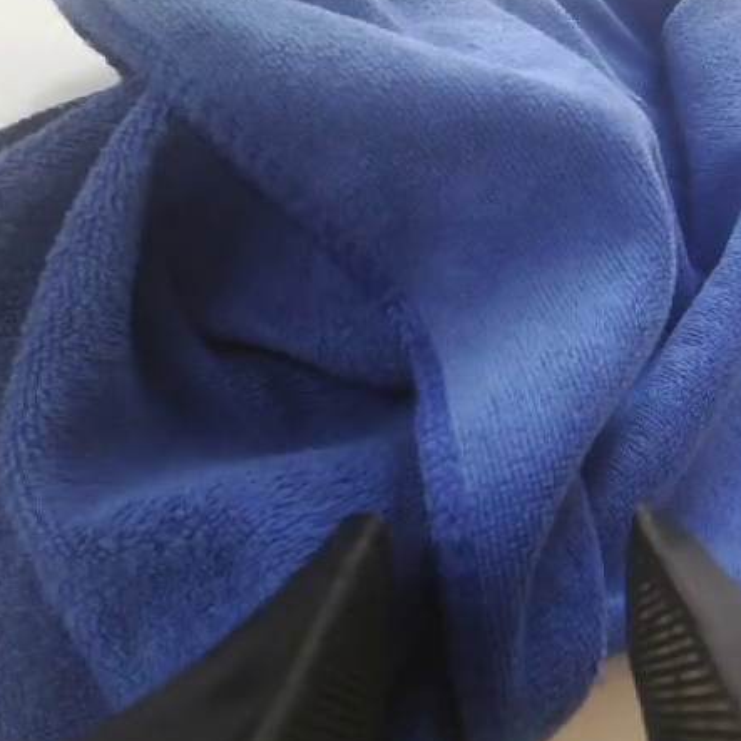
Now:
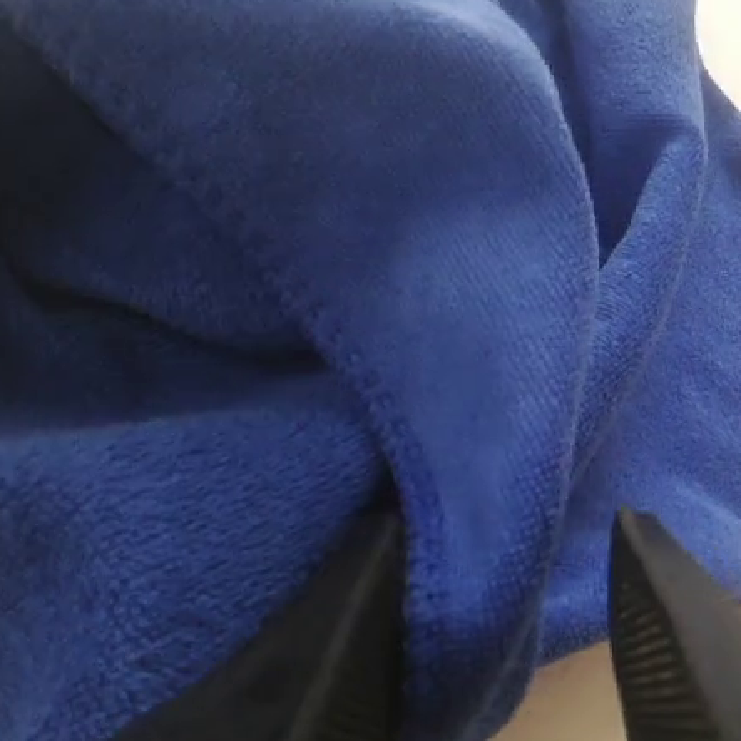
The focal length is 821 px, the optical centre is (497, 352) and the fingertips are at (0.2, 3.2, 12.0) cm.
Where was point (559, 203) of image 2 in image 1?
[642, 247]
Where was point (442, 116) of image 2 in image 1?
[542, 176]
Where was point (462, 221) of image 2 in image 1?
[556, 267]
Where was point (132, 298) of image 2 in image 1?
[289, 345]
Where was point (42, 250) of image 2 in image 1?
[218, 308]
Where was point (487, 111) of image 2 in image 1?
[581, 170]
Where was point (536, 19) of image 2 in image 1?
[638, 55]
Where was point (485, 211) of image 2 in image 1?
[577, 257]
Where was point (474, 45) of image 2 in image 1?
[571, 111]
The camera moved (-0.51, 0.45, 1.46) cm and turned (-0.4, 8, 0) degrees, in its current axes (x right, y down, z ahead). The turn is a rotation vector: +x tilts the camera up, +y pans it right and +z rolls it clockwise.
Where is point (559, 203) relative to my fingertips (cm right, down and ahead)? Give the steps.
Same point in image 1: (642, 247)
Lens distortion: small
Corrected for the turn = (642, 247) rotated by (0.4, -8, 0) degrees = (526, 243)
Disparity in y = 243 - 203 = 40 px
Pixels from centre = 243 - 352 = -109 px
Depth = (focal length · move down - pixels from centre · move ahead) / disparity = (821 · 0.45 - (-109) · 1.46) / 40 = (369.45 - (-159.14)) / 40 = 528.59 / 40 = 13.2 cm
Right of the camera = (x - centre x) · depth / focal length = (559 - 497) · 13.2 / 821 = 1.0 cm
Down from the camera = (y - centre y) · depth / focal length = (203 - 352) · 13.2 / 821 = -2.4 cm
From the fingertips = (right, down, depth) - fingertips = (1.0, -2.4, 13.2) - (0.2, 3.2, 12.0) = (0.8, -5.6, 1.2) cm
Between the fingers? no
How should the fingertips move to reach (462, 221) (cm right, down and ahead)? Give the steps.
Same point in image 1: (556, 267)
Lens distortion: small
Corrected for the turn = (556, 267) rotated by (0.4, -8, 0) degrees = (441, 261)
Disparity in y = 261 - 221 = 40 px
Pixels from centre = 261 - 352 = -91 px
Depth = (focal length · move down - pixels from centre · move ahead) / disparity = (821 · 0.45 - (-91) · 1.46) / 40 = (369.45 - (-132.86)) / 40 = 502.31 / 40 = 12.6 cm
Right of the camera = (x - centre x) · depth / focal length = (462 - 497) · 12.6 / 821 = -0.5 cm
Down from the camera = (y - centre y) · depth / focal length = (221 - 352) · 12.6 / 821 = -2.0 cm
From the fingertips = (right, down, depth) - fingertips = (-0.5, -2.0, 12.6) - (0.2, 3.2, 12.0) = (-0.7, -5.2, 0.6) cm
Between the fingers? no
